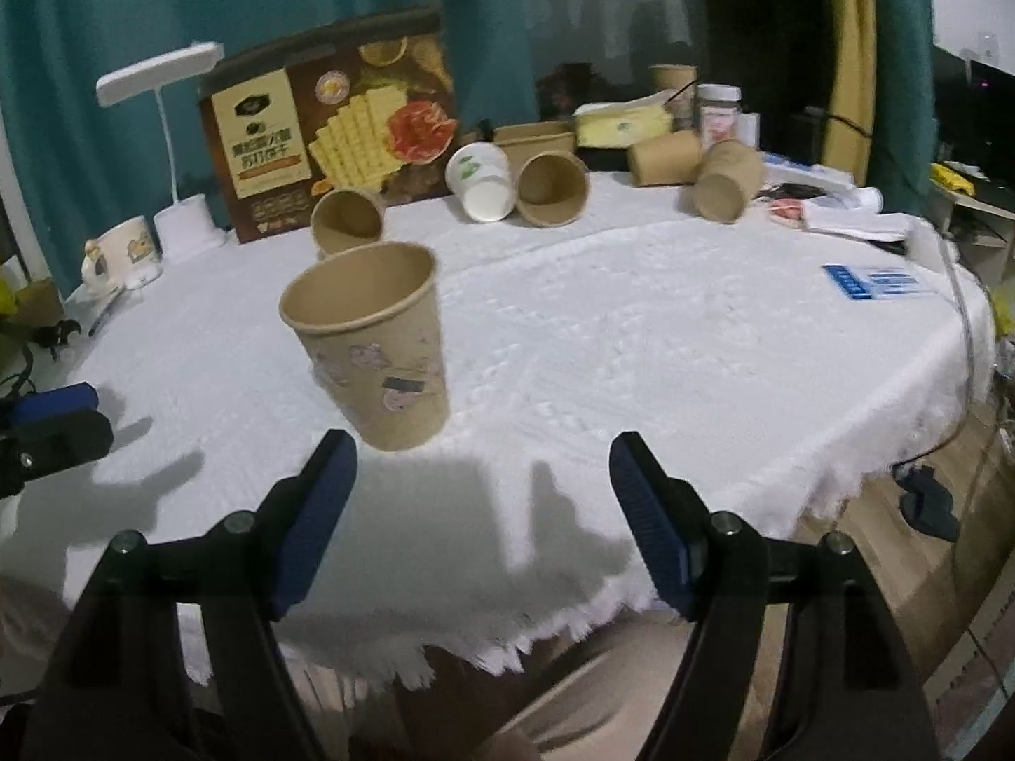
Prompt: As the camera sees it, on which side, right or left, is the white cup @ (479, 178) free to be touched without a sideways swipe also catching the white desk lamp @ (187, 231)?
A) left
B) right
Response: B) right

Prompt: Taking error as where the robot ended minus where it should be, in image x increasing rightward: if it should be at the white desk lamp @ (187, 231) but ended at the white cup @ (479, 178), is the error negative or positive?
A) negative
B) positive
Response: B) positive

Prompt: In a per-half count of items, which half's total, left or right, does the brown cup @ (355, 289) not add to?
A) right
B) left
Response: A) right

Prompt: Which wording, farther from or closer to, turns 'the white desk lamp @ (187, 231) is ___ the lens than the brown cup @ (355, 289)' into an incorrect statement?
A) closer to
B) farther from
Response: A) closer to

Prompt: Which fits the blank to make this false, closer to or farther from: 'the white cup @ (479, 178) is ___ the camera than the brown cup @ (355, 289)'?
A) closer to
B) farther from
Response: A) closer to

